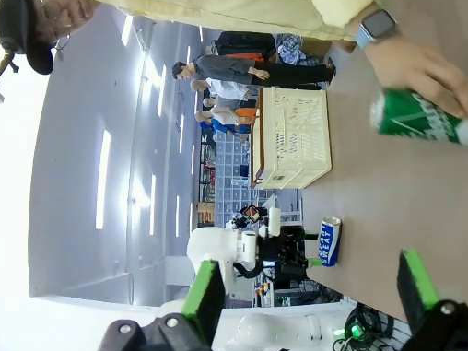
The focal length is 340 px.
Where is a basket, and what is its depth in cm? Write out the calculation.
Pixel: (298, 157)
Opposite edges: (263, 138), (329, 141)
Apparent size = sqrt((329 - 263)**2 + (141 - 138)**2) = 66 px
Actual size ~ 19.0 cm
Distance = focal length * actual size / apparent size = 340 * 19.0 / 66 = 97.9 cm
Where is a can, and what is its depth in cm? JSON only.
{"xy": [400, 111], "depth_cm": 35.5}
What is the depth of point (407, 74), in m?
0.355
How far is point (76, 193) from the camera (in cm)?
278.4
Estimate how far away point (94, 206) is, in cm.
310.7
